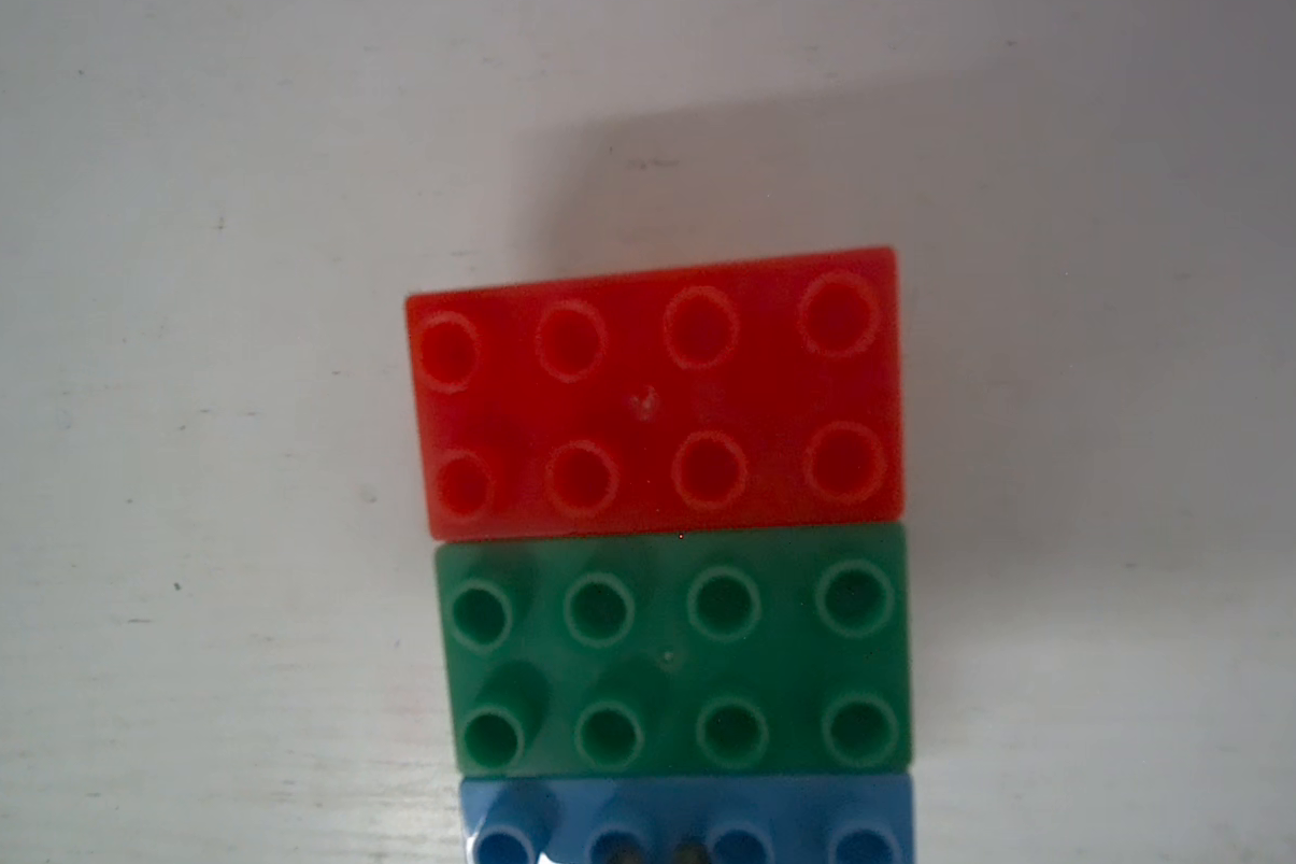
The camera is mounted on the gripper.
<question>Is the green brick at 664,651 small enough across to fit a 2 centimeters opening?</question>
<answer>No</answer>
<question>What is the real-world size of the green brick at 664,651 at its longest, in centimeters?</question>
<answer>around 6.0 centimeters</answer>
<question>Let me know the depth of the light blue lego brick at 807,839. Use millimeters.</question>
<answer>The camera is 96 millimeters from the light blue lego brick at 807,839.</answer>
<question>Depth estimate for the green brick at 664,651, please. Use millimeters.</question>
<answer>The green brick at 664,651 sits about 94 millimeters away.</answer>
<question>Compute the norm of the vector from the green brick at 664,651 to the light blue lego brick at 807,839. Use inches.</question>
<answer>1.2 inches</answer>
